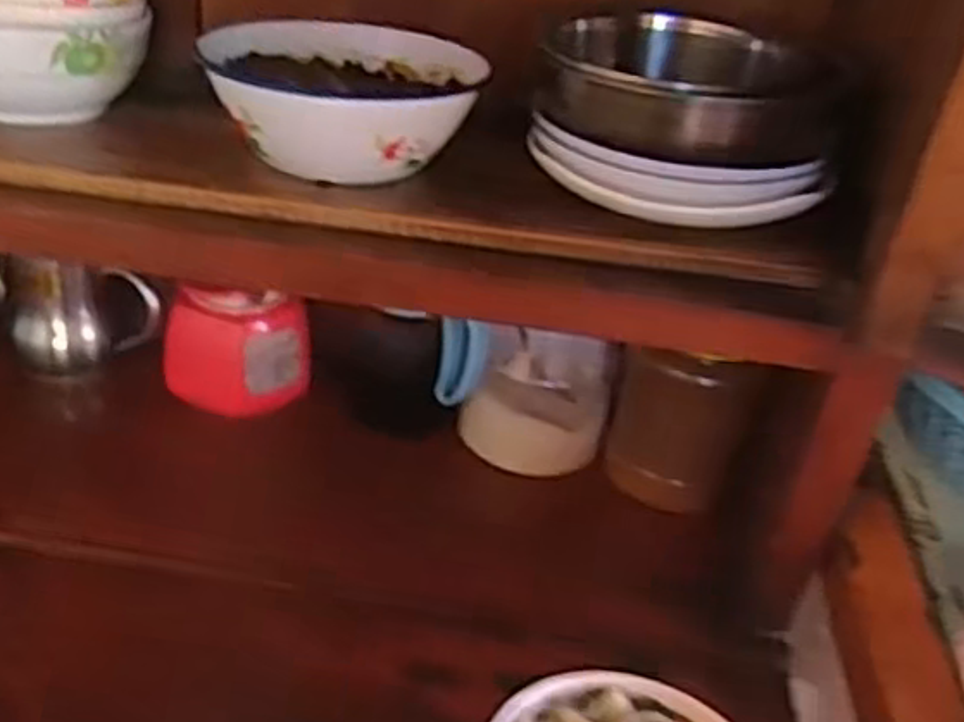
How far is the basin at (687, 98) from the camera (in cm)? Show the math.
Endpoints: (542, 61), (840, 120)
True size ≈ 19.8 cm
Size in pixels = √((840 − 542)² + (120 − 61)²) = 304 px
Focal length ≈ 1050 px
Distance from the camera = focal length × true size / size in pixels = 1050 × 19.8 / 304 = 68.4 cm
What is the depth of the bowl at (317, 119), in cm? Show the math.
Endpoints: (195, 50), (490, 72)
True size ≈ 19.5 cm
Size in pixels = √((490 − 195)² + (72 − 50)²) = 296 px
Distance from the camera = focal length × true size / size in pixels = 1050 × 19.5 / 296 = 69.2 cm
